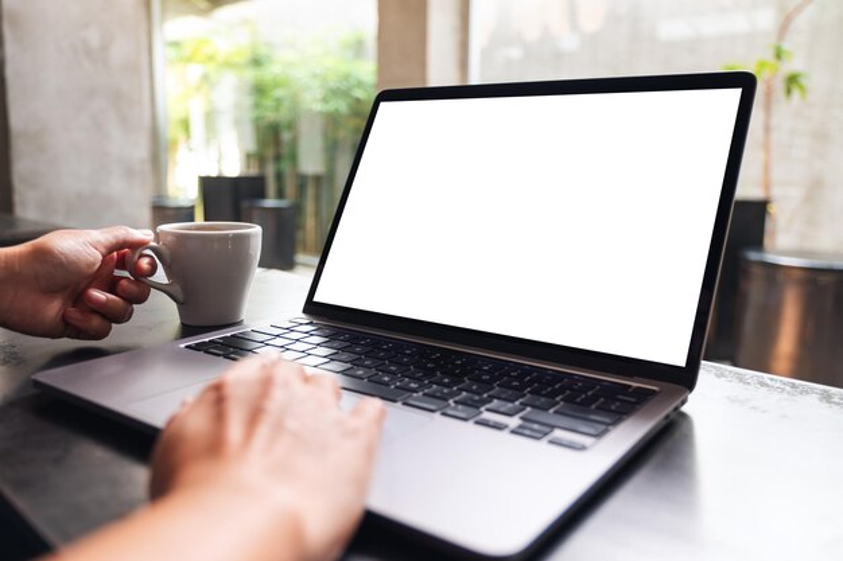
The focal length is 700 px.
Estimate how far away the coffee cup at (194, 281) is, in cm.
75.5
